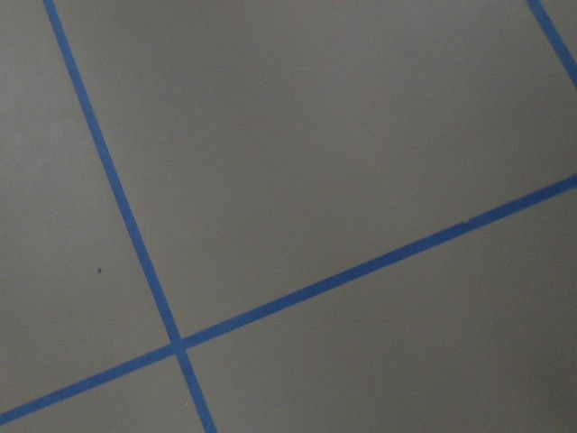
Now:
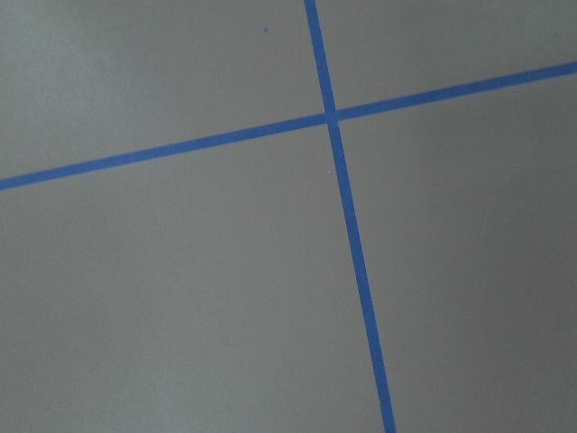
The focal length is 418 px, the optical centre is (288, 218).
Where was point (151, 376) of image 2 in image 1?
out of view
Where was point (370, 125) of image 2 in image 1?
[218, 347]
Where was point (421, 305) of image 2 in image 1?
out of view
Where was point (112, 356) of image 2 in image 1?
out of view
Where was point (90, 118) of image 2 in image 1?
out of view
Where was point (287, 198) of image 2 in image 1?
out of view
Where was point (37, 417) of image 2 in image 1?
out of view
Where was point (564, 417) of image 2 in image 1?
out of view
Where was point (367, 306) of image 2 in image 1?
out of view
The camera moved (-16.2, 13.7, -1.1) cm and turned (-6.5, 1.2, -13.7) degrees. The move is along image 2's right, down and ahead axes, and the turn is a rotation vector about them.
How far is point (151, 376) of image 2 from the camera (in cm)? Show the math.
In image 1: out of view, so can't triangulate
Estimated depth ≈ 39.2 cm
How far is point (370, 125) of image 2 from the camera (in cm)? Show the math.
In image 1: (218, 347)
Lens distortion: small
With the camera's turn undone = (218, 347) rotated by (6.5, -1.2, 13.7) degrees = (188, 277)
Parallax in x = 188 − 370 = -182 px
Pixels from centre = 188 − 288 = -100 px
Depth = (focal length × move right − pixels from centre × move ahead) ÷ parallax = (418 × (-16.2) − (-100) × (-1.1)) ÷ (-182) = (-6771.6 − 110) ÷ (-182) = -6881.6 ÷ (-182) = 37.8 cm
